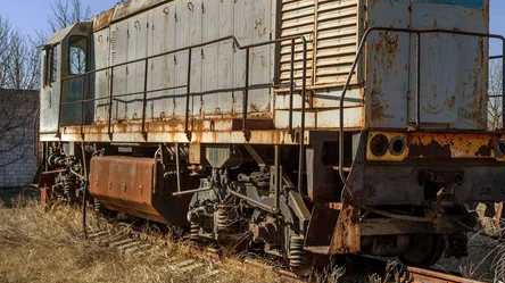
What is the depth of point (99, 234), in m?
11.094
